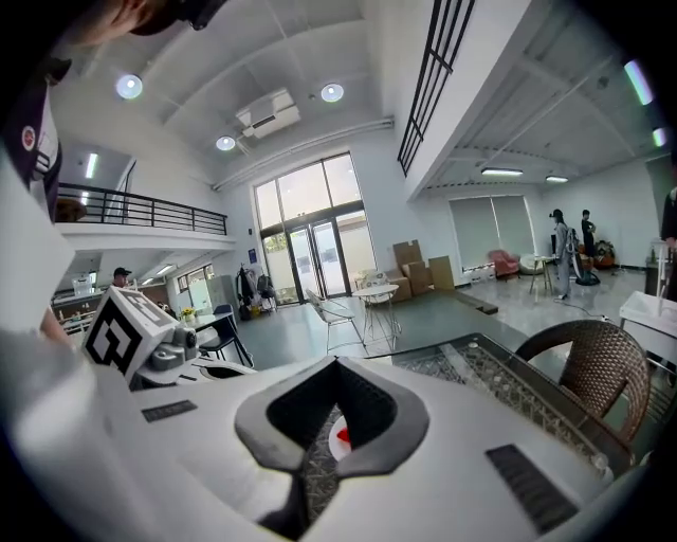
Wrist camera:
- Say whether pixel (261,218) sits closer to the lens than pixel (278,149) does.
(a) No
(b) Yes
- (a) No
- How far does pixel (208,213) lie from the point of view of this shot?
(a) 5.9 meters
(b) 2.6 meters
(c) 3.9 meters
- (c) 3.9 meters
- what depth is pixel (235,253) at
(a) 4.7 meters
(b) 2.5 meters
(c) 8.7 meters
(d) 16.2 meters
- (a) 4.7 meters
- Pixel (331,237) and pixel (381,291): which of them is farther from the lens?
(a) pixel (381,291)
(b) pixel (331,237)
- (b) pixel (331,237)
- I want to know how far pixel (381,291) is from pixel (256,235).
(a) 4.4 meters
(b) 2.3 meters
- (a) 4.4 meters
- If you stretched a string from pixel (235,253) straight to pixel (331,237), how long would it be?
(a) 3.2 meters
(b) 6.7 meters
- (a) 3.2 meters
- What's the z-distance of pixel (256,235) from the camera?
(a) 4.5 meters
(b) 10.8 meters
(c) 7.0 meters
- (a) 4.5 meters
